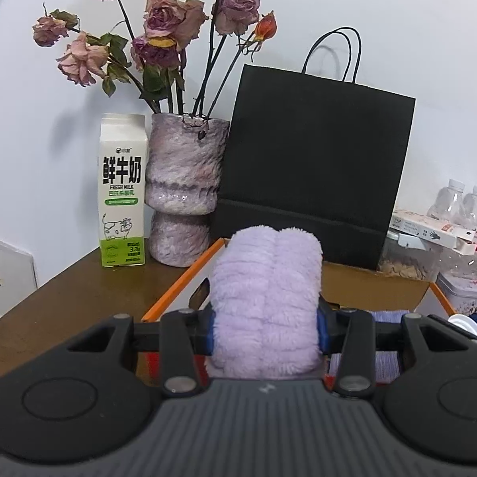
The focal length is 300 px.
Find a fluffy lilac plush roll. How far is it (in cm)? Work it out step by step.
Location: (266, 278)
Opposite edges: (211, 301), (317, 302)
Span in the image = sqrt((317 - 211)**2 + (302 - 301)**2) = 106 px
Real span ~ 4.3 cm
Depth = focal length * real span / span in the image = 300 * 4.3 / 106 = 12.2 cm
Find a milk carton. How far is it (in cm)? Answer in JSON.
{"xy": [123, 136], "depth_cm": 37.5}
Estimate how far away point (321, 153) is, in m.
0.396
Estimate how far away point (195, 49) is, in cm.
47.0
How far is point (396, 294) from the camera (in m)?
0.407
